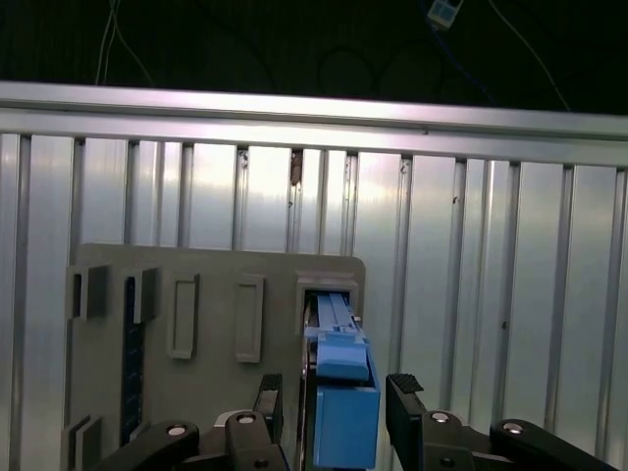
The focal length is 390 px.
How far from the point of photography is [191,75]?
1107 mm

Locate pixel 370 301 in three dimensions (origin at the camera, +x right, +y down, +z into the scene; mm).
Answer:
(43, 45, 286)

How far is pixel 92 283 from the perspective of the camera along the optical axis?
0.850ft

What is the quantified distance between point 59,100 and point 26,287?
14.0 cm

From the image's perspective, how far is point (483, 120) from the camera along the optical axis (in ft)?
0.919

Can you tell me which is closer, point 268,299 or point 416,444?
point 416,444

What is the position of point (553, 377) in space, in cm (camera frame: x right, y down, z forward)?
(18.2, 10.3, 29.0)

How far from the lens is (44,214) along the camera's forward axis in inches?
11.18

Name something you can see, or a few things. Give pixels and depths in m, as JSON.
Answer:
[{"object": "disk", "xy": [343, 423], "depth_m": 0.126}, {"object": "slatted table", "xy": [471, 246], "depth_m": 0.286}, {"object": "grey holder", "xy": [217, 268], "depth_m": 0.275}]

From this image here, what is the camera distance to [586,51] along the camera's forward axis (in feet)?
3.619

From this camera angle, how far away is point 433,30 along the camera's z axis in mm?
1091

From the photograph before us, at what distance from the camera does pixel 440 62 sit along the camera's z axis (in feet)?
3.596

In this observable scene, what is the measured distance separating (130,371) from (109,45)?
3.810 ft

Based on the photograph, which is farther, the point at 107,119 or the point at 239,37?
the point at 239,37

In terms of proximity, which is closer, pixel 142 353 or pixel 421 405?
pixel 421 405

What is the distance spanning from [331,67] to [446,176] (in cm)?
92.8

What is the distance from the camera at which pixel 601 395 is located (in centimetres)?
29.1

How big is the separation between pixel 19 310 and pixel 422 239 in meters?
0.303
